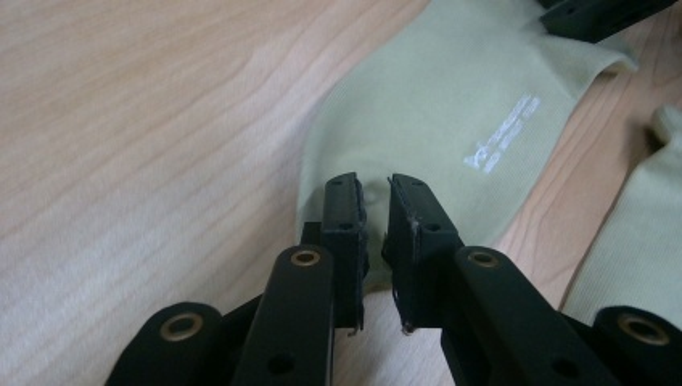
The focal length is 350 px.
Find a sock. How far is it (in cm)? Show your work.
Pixel: (446, 113)
Opposite edges: (360, 63), (527, 194)
Size in the image = √((527 − 360)² + (194 − 63)²) = 212 px
Physical size ≈ 7.7 cm
Depth = focal length × physical size / size in the image = 350 × 7.7 / 212 = 12.7 cm
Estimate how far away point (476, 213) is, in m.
0.109
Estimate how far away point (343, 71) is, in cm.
13.4
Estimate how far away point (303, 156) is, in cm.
11.1
